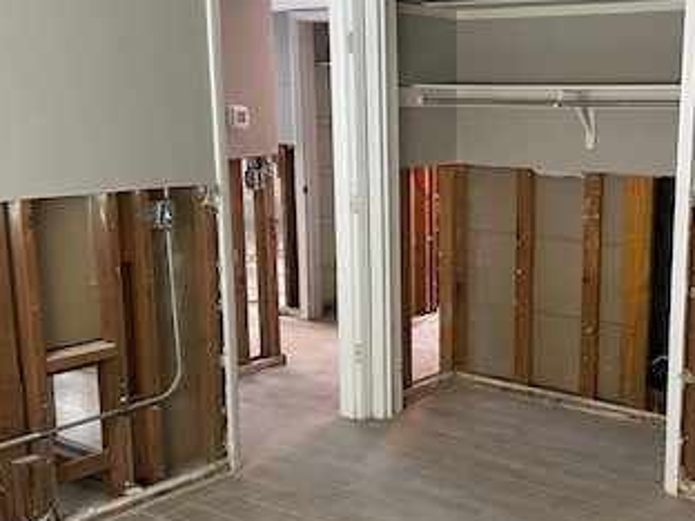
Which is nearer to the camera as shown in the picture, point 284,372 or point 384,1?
point 384,1

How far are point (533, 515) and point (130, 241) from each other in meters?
1.90

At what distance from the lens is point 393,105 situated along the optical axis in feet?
15.8

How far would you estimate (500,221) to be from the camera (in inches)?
213

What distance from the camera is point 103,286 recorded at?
12.9 feet

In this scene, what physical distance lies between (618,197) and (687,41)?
52.5 inches

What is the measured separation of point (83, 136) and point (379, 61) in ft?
5.07

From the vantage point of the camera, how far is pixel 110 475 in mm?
4078

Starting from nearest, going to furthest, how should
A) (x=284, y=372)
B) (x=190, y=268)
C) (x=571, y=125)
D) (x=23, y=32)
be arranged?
(x=23, y=32)
(x=190, y=268)
(x=571, y=125)
(x=284, y=372)

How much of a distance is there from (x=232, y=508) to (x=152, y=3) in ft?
6.47

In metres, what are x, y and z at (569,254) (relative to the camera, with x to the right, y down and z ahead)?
(1.18, -0.03, 5.17)

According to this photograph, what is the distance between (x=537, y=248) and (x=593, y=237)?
369mm

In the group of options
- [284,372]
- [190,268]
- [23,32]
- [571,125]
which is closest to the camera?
[23,32]

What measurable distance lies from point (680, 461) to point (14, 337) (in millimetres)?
2610

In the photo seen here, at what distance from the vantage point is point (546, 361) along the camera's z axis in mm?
5347

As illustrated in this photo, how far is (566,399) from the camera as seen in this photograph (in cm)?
520

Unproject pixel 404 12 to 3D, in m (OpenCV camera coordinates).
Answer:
(0.30, -1.27, 5.14)

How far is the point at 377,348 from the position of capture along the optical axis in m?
5.03

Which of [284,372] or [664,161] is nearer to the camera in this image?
[664,161]

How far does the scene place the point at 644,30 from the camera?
15.4ft

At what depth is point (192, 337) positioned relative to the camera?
14.0ft

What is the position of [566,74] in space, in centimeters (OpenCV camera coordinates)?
(112, -95, 499)

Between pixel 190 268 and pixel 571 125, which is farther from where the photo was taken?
pixel 571 125
